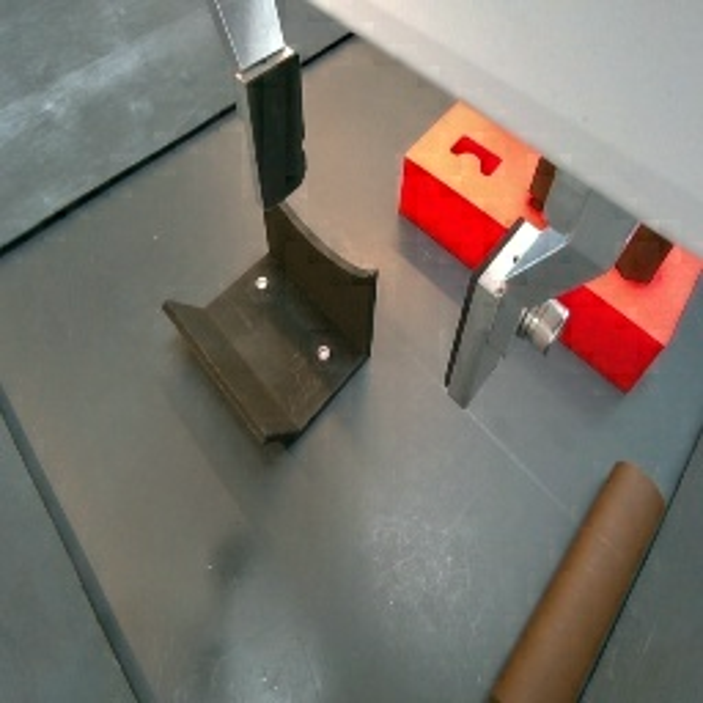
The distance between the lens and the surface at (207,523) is 28.8cm.
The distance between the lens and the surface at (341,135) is 47.4cm.
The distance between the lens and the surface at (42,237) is 40.1cm.
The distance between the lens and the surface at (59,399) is 32.7cm.
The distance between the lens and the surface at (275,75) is 14.5cm.
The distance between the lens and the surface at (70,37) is 40.9cm.
